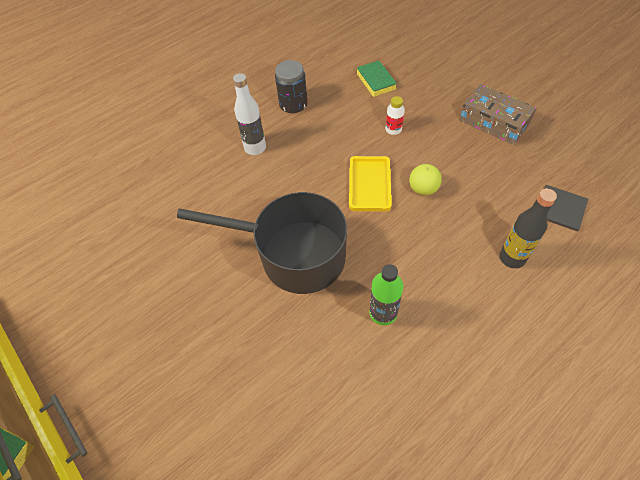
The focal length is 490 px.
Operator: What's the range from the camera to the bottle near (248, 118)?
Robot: 1.20 m.
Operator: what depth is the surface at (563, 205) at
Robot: 1.17 m.
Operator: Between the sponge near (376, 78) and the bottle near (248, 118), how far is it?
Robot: 0.44 m.
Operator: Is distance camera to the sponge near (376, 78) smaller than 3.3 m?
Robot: Yes.
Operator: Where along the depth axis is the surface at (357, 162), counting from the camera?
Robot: 1.28 m.
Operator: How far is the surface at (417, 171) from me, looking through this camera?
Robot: 1.17 m.
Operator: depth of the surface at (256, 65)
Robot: 1.51 m.
